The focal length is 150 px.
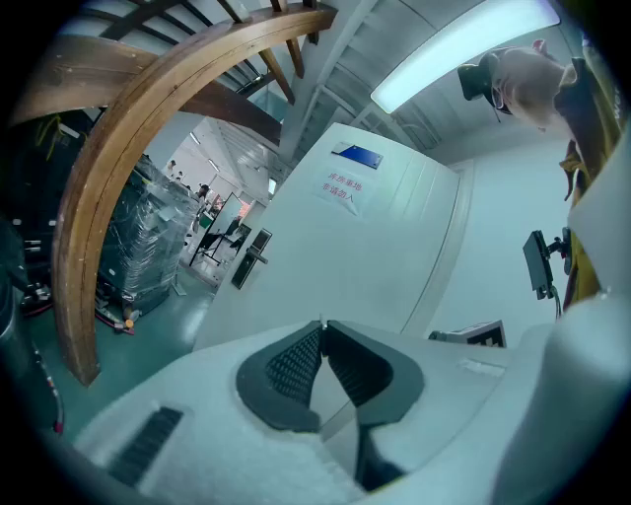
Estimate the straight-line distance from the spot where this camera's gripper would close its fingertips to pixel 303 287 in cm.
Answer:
57.0

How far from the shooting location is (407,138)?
38.07 inches

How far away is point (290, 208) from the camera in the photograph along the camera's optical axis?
0.750 metres

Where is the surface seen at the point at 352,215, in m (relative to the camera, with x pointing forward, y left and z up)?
(0.691, -0.167, 0.173)

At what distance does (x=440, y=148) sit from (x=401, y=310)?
1.438 m

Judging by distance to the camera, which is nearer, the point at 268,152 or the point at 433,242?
the point at 433,242

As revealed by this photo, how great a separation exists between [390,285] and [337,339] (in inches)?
23.75

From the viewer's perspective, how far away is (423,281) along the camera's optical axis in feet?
1.912

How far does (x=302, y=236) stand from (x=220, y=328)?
682mm

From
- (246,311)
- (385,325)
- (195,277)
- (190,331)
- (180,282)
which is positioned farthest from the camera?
(195,277)

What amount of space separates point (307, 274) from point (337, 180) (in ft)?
1.679

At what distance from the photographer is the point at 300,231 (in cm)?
71.7

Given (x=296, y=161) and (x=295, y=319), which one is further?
(x=296, y=161)

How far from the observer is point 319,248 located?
2.253 ft

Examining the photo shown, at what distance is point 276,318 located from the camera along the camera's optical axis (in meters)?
0.654

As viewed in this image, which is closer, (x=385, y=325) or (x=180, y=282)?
(x=385, y=325)

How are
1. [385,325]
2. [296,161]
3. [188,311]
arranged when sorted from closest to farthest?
[385,325]
[188,311]
[296,161]

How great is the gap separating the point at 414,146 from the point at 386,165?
0.745 meters

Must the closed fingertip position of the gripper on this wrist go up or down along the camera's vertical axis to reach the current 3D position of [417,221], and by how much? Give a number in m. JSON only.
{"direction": "up", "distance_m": 0.200}

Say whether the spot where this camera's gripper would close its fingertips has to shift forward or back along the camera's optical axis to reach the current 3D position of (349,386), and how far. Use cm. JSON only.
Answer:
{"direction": "back", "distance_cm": 2.8}

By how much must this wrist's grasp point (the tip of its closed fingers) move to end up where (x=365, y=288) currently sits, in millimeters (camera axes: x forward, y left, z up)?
(512, -200, -108)

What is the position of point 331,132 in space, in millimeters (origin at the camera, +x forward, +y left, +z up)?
(811, -92, 771)

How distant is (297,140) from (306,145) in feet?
1.349

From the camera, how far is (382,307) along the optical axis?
594mm

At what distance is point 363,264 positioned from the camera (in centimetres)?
64.2

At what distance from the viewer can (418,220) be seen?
63.7 centimetres

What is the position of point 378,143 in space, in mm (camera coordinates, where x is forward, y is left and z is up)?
(744, -363, 651)
